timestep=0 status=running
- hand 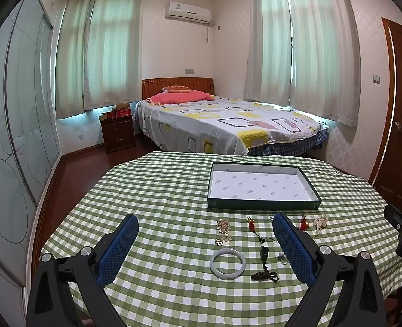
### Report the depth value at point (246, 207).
41cm

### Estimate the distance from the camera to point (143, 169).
62cm

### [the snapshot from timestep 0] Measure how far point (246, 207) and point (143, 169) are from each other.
41cm

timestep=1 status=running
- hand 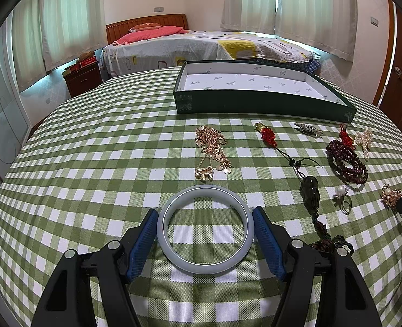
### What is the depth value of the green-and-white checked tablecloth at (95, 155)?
18cm

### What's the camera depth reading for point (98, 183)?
15cm

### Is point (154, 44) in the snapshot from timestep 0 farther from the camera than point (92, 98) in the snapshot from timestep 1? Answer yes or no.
yes

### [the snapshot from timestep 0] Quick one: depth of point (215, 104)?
199cm

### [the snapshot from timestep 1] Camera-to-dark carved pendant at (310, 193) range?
12cm

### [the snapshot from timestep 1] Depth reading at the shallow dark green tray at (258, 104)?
21cm

